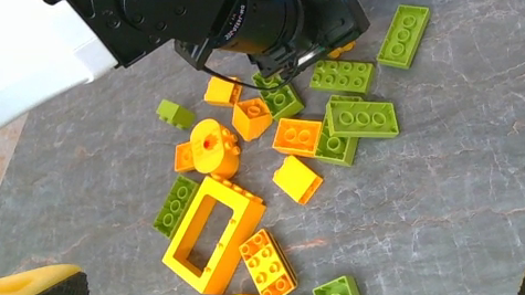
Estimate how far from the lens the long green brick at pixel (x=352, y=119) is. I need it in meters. ~0.391 meters
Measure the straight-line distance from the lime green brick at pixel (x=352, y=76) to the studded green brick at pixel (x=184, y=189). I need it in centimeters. ~21.7 centimeters
